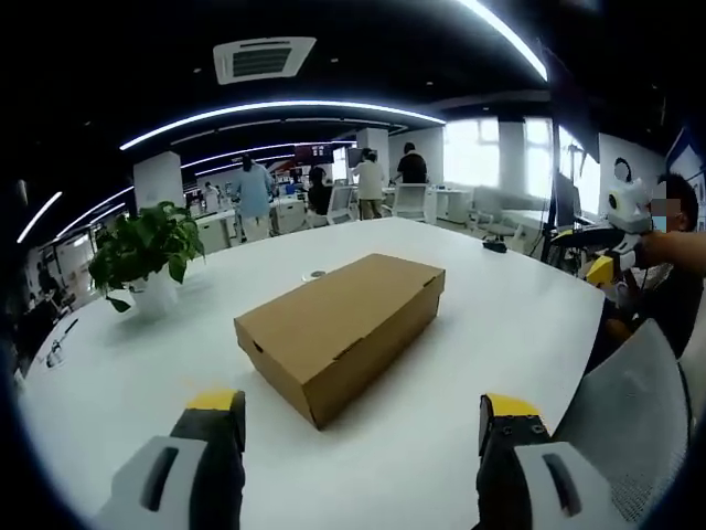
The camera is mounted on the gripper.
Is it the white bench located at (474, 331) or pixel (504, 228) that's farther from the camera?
Out of the white bench located at (474, 331) and pixel (504, 228), the one further from the camera is pixel (504, 228).
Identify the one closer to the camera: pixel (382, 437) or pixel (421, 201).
Between pixel (382, 437) and pixel (421, 201), the one more in the foreground is pixel (382, 437).
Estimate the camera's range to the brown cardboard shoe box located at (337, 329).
From where the picture was taken, the brown cardboard shoe box located at (337, 329) is about 249 mm away.
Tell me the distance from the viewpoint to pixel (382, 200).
The z-distance from the camera to pixel (382, 200) is 3309 mm.
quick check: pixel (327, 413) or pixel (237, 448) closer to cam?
When pixel (327, 413) and pixel (237, 448) are compared by distance to the camera, the closer is pixel (237, 448).
